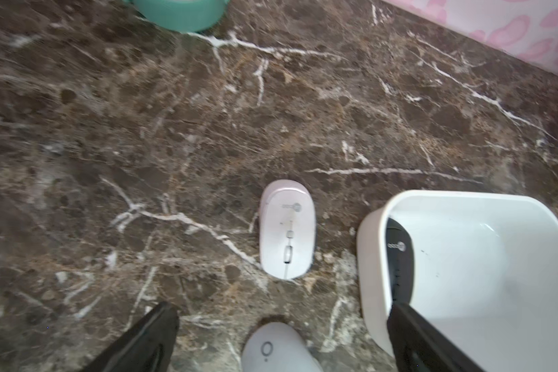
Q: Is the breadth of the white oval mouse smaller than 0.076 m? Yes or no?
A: Yes
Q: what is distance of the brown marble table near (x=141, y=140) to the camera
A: I'd say 0.25 m.
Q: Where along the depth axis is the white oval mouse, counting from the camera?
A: Maybe 0.23 m.
